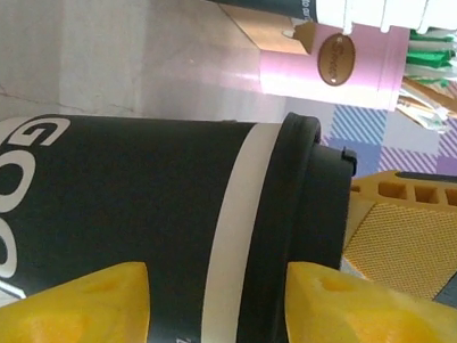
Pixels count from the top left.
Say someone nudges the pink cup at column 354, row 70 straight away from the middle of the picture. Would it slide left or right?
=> right
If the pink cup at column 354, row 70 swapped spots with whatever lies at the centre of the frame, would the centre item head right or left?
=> right
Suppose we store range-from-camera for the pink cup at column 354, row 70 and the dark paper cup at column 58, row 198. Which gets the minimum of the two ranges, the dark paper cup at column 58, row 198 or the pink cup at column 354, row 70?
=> the dark paper cup
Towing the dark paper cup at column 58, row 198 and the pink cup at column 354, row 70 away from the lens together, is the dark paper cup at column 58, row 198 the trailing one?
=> yes
